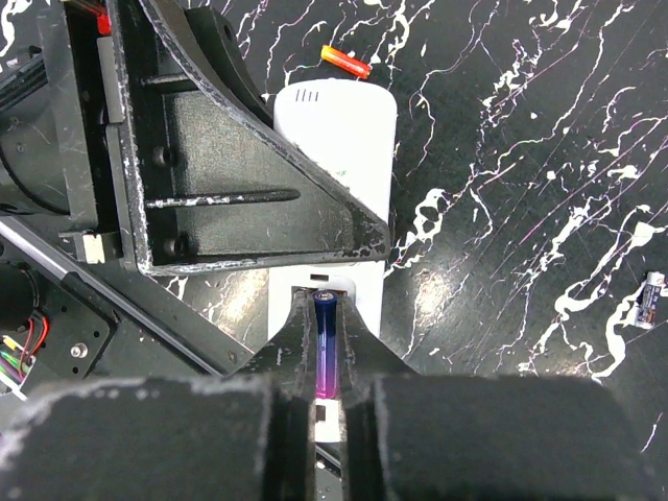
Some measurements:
what is distance of pixel [41, 68] to the camera
[inches]
5.5 inches
Let me know the depth of pixel [228, 282]. [inches]
14.1 inches
Quick one: depth of pixel [224, 169], in inches?
5.5 inches
how far away is pixel [488, 277] from the camera in this shot
[inches]
12.8 inches
What's the distance from my viewpoint to pixel [522, 303], in inches?
12.6 inches
Distance of pixel [447, 54] from the lens, in inches?
12.9 inches
